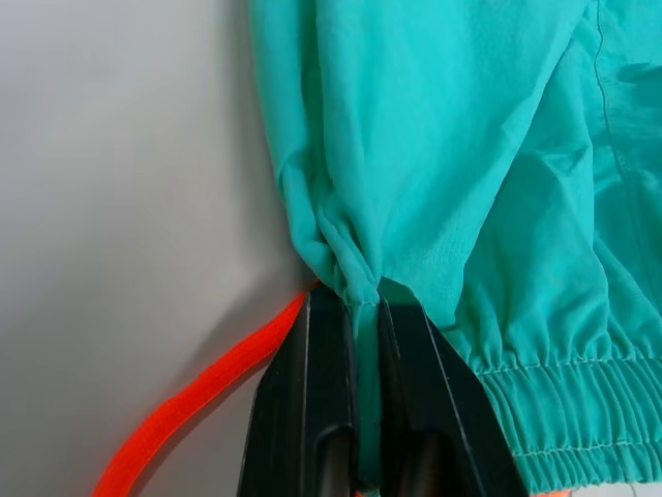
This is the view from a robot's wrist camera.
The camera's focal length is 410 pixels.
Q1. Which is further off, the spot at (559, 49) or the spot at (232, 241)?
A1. spot at (559, 49)

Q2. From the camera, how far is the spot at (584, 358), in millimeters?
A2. 105

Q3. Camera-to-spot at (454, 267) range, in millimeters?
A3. 102

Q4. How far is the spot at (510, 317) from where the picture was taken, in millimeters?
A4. 104

